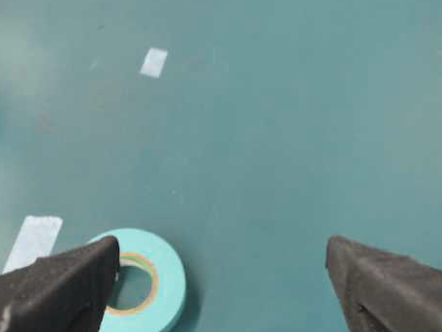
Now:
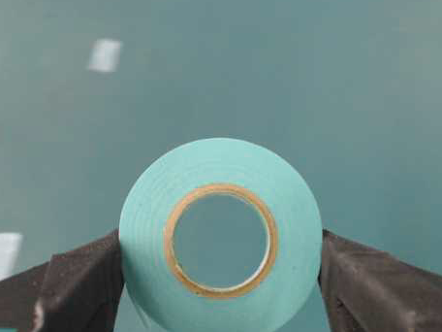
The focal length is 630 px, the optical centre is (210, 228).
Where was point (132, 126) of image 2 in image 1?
[177, 124]
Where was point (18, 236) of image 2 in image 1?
[60, 222]
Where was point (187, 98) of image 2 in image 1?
[231, 101]
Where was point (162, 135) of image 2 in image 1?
[206, 133]
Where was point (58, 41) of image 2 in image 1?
[110, 49]
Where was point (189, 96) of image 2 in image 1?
[233, 99]
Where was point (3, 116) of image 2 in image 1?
[54, 112]
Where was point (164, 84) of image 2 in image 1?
[209, 88]
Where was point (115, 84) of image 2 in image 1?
[162, 87]
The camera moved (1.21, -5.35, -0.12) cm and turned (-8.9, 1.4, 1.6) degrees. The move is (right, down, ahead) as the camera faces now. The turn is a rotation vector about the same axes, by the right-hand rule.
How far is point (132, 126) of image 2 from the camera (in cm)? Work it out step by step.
In image 1: (177, 124)
Lens distortion: small
Corrected for the turn = (177, 124) rotated by (8.9, -1.4, -1.6) degrees = (156, 21)
Disparity in y = 21 - 126 = -105 px
Pixels from centre = 21 - 228 = -207 px
Depth = (focal length * move down - pixels from centre * move ahead) / disparity = (630 * (-5.35) - (-207) * (-0.12)) / (-105) = (-3370.5 - 24.84) / (-105) = -3395.34 / (-105) = 32.3 cm
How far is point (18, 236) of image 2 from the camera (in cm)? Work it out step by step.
In image 1: (60, 222)
Lens distortion: small
Corrected for the turn = (60, 222) rotated by (8.9, -1.4, -1.6) degrees = (40, 127)
Disparity in y = 127 - 236 = -109 px
Pixels from centre = 127 - 228 = -101 px
Depth = (focal length * move down - pixels from centre * move ahead) / disparity = (630 * (-5.35) - (-101) * (-0.12)) / (-109) = (-3370.5 - 12.12) / (-109) = -3382.62 / (-109) = 31.0 cm
